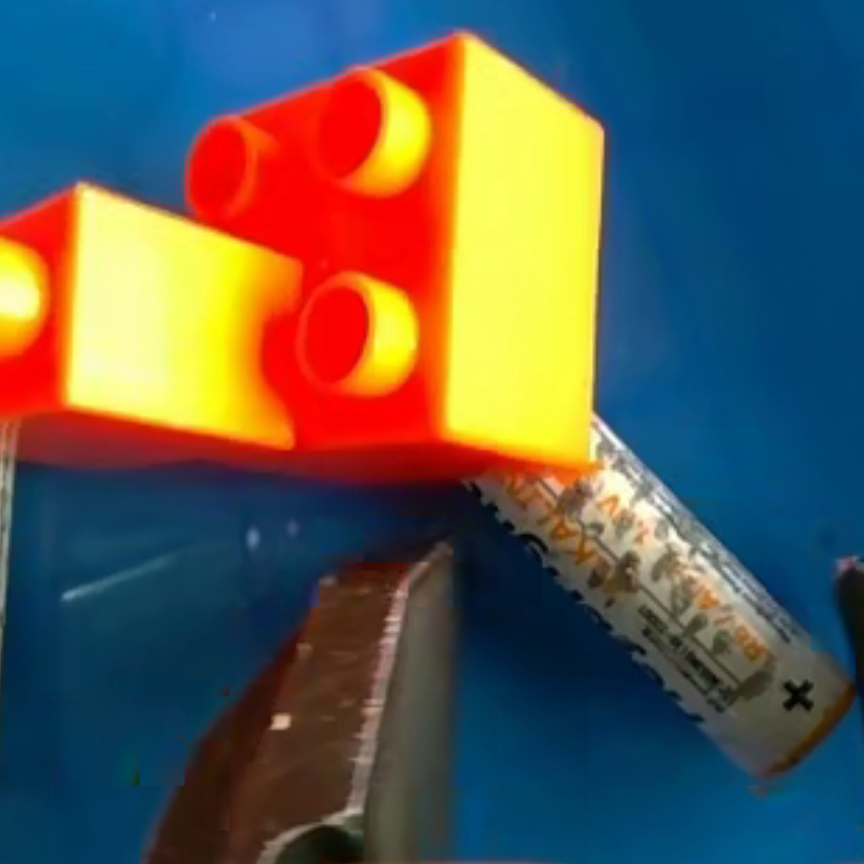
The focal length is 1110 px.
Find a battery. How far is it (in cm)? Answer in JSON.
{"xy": [608, 532], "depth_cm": 10.3}
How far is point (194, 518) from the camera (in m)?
0.105
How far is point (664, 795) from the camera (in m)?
0.111
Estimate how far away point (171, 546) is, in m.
0.105
